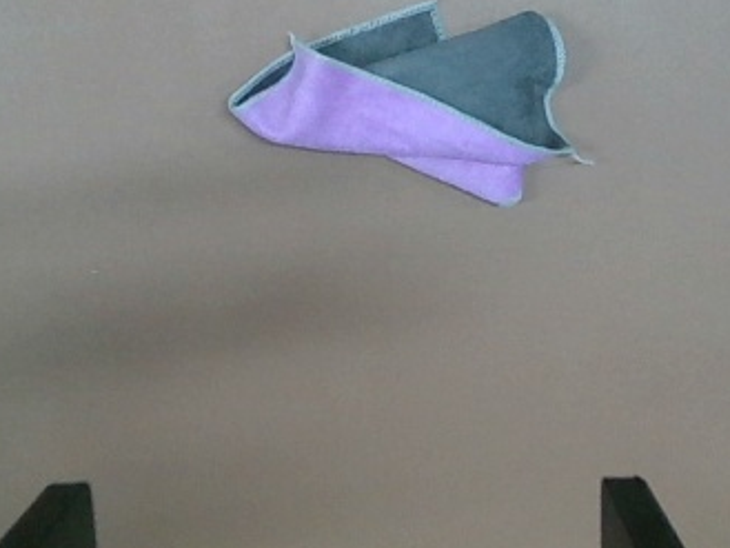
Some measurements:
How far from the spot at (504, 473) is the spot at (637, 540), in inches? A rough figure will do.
Approximately 21 inches.
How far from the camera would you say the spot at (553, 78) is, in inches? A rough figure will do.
Maybe 22 inches.
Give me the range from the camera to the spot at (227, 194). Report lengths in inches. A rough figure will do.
24 inches.
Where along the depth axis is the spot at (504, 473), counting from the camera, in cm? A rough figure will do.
The depth is 65 centimetres.
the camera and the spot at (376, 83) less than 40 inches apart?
yes
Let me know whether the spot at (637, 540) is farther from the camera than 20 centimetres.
no
